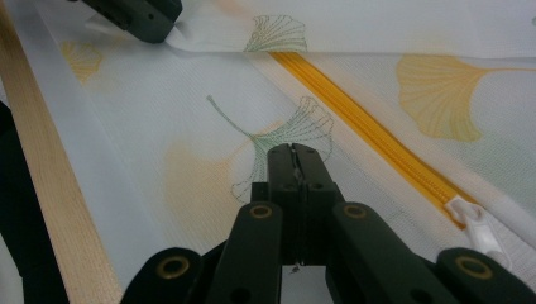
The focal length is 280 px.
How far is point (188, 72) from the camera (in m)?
0.146
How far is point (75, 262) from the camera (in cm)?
13.4
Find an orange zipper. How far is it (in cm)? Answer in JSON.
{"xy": [367, 133], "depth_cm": 11.5}
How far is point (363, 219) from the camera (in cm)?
6.3
